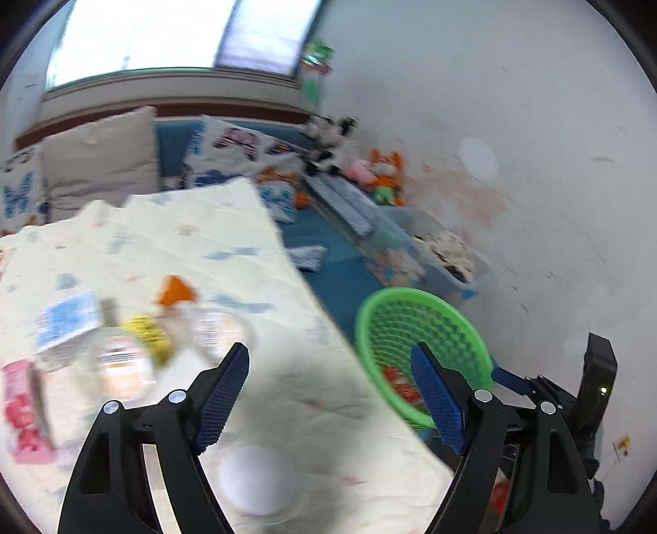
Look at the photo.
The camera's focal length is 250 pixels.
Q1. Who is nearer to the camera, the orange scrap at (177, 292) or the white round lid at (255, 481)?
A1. white round lid

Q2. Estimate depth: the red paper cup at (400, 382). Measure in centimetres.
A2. 52.5

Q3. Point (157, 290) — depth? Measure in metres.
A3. 0.293

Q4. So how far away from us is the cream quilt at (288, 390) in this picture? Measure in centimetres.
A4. 26.1

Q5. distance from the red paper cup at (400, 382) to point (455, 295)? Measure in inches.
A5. 14.7

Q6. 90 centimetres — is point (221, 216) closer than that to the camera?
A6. yes

